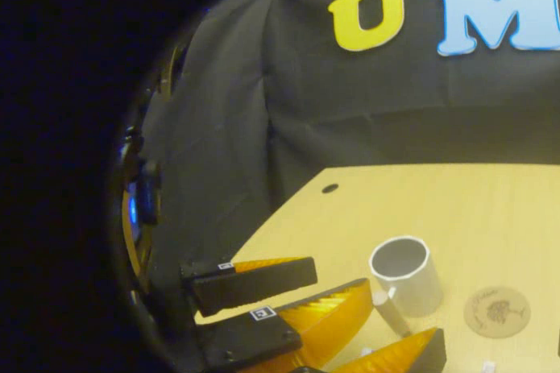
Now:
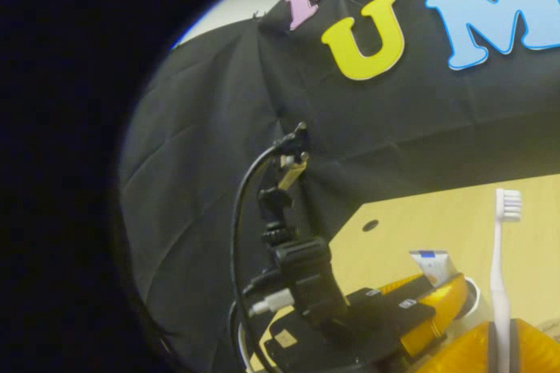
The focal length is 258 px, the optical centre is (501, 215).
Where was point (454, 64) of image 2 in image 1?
[442, 49]
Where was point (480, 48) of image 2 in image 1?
[470, 39]
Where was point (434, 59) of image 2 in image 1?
[426, 42]
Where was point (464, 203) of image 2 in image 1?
[422, 179]
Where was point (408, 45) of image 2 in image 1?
[405, 25]
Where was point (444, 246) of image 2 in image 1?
[399, 215]
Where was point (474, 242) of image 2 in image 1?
[427, 214]
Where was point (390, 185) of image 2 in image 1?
[354, 156]
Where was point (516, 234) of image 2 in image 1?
[468, 212]
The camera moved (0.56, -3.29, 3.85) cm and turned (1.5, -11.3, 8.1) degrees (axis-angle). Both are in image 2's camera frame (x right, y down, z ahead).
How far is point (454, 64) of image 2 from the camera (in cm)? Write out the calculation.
In image 1: (442, 49)
Lens distortion: too large to triangulate
Estimated depth: about 53.2 cm
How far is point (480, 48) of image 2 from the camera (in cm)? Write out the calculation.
In image 1: (470, 39)
Lens distortion: too large to triangulate
Estimated depth: about 49.0 cm
